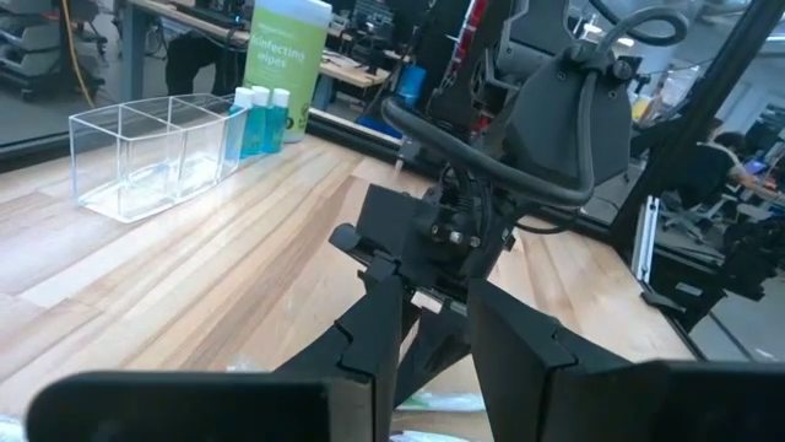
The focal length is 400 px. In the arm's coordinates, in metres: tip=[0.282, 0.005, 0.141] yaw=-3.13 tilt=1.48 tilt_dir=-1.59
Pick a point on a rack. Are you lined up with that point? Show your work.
Rack: pixel (155, 155)
Spot straight below the gripper: below the image
Offset right in the image ≈ -0.203 m
Offset up in the image ≈ 0.250 m
Image right, in the arm's axes = (cos(yaw), sin(yaw)) = (cos(-3.13), sin(-3.13)) = (-1.000, -0.012)
Image up, in the arm's axes = (-sin(yaw), cos(yaw)) = (0.012, -1.000)
Move = offset right · image right + offset up · image up = -0.203 · (-1.000, -0.012) + 0.250 · (0.012, -1.000) = (0.206, -0.248) m
New position = tip + move = (0.282, 0.005) + (0.206, -0.248) = (0.488, -0.243) m
Length of the move = √(0.206² + (-0.248)²) = 0.322 m
Lined up (within 0.02 m)? 0.322 ≥ 0.02, so no
